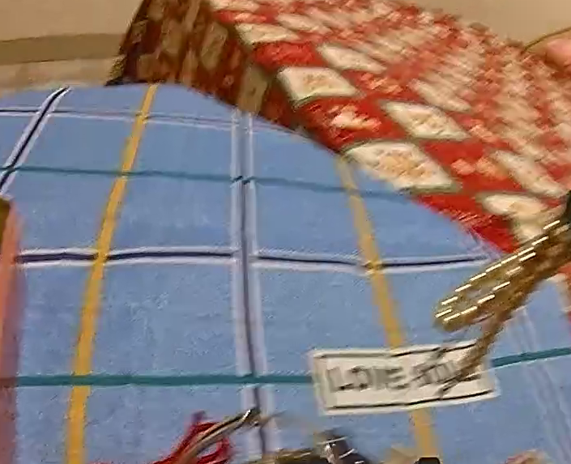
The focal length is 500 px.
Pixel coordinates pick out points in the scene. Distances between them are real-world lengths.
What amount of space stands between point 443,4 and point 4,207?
2.782m

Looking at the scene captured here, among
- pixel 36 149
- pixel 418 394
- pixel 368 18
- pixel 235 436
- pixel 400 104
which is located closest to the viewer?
pixel 235 436

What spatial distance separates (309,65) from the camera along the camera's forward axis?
63.8cm

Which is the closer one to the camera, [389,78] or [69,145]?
[69,145]

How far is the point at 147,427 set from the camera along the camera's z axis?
18.8 centimetres

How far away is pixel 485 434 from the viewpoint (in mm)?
217

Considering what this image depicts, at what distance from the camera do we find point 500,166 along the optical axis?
1.746 ft

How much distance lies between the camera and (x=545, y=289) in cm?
29.8

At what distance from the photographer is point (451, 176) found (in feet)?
1.551

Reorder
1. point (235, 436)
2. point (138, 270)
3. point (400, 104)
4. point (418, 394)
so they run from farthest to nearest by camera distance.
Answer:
point (400, 104)
point (138, 270)
point (418, 394)
point (235, 436)

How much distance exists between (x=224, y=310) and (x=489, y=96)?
0.761 metres

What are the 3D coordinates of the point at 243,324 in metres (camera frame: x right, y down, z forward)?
(-0.021, 0.045, 0.244)

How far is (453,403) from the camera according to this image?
0.757 feet

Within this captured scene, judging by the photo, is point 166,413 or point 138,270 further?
point 138,270

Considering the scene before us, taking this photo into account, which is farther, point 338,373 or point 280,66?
point 280,66

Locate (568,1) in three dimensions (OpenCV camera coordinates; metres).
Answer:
(1.340, -1.276, 2.065)

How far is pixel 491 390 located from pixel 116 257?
0.699 ft

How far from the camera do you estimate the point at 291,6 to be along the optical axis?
94.3cm

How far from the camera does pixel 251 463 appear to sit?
18.5 centimetres

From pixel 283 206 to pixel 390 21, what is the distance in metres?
1.017

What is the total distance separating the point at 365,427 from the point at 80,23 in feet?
7.266

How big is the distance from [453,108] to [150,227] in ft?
1.664

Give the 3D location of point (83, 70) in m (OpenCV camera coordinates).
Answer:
(-0.848, -0.702, 1.895)
